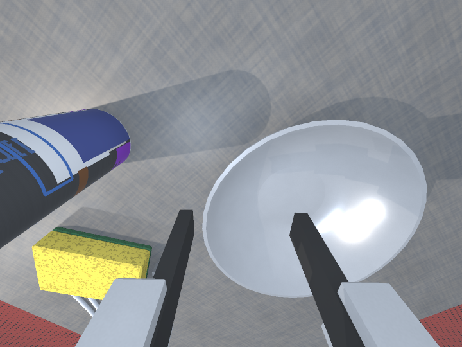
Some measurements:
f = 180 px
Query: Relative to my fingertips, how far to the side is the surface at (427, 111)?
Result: Best guess: 17 cm right.
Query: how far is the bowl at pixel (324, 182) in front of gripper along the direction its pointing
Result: I'd say 7 cm.
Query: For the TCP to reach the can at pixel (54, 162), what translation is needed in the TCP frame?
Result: Move the gripper 10 cm left, 4 cm up and 0 cm back.
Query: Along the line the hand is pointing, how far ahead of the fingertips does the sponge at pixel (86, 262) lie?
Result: 4 cm more.
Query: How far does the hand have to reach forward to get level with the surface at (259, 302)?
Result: About 7 cm along the axis.
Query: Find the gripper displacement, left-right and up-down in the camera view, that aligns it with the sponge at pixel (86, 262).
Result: About 16 cm left and 9 cm down.
